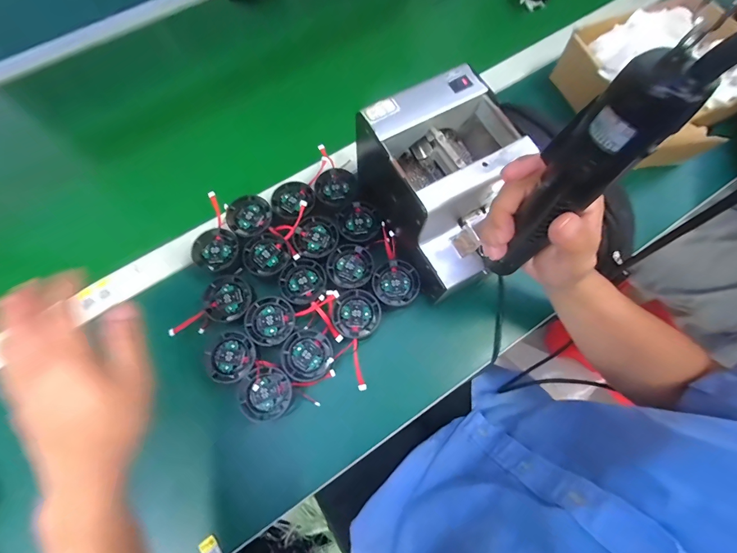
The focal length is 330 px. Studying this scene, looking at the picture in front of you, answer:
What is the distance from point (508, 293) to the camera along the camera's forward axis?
41.0 cm

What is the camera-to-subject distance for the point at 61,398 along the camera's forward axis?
0.253 metres

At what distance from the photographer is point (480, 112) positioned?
13.27 inches

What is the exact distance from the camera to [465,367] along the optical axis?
44.0 centimetres

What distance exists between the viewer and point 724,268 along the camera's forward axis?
50.8cm

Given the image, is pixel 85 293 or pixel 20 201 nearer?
pixel 85 293

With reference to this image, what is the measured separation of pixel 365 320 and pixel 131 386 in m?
0.213

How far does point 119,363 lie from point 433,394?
34.3cm

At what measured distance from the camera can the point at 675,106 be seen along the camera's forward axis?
0.490 feet

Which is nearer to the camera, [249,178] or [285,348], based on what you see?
[285,348]

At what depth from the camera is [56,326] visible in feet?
0.848

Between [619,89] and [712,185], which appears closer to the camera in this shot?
[619,89]

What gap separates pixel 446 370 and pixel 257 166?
1700 mm

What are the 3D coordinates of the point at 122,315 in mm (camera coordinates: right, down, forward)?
(-200, 32, 272)

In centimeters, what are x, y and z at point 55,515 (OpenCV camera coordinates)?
(-21.2, 16.1, 22.7)

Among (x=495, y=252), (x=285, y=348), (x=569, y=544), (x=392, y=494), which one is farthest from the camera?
(x=392, y=494)

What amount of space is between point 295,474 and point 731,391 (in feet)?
1.406

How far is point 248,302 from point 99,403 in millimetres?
154

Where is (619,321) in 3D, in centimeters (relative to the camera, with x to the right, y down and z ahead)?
(24.2, 4.4, 32.3)

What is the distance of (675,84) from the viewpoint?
14.4cm

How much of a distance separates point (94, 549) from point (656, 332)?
497mm

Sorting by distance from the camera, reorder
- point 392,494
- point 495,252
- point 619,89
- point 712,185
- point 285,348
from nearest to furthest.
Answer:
point 619,89 → point 495,252 → point 285,348 → point 392,494 → point 712,185

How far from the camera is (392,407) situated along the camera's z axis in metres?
0.432
